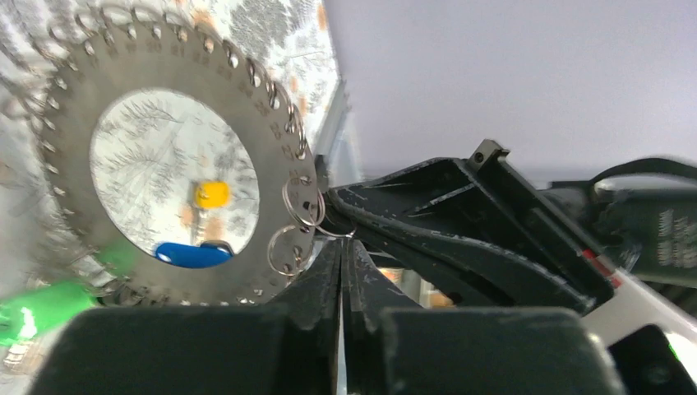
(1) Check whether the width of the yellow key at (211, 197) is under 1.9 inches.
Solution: yes
